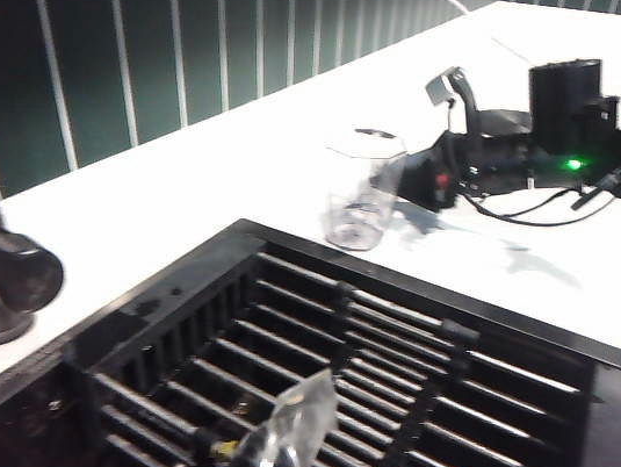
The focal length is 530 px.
The camera depth at the mug at pixel x=362, y=191 is 476 mm.
The slatted rack at pixel x=375, y=349 appears at a camera distance of 475 mm.
The straight-line distance between point x=542, y=120 and the slatted rack at pixel x=375, y=349 is 257 mm.
The direct distance between the mug at pixel x=362, y=191 and point x=535, y=52 works out to 1072 mm.
distance from point x=317, y=249 to point x=608, y=357 is roughly 257 mm
Weighing point x=6, y=34 against point x=317, y=249 for camera distance, the nearer is point x=6, y=34.
Point x=6, y=34 lies at a distance from point x=341, y=358 of about 381 mm.
The camera is separated from point x=535, y=52 by 1323 mm.
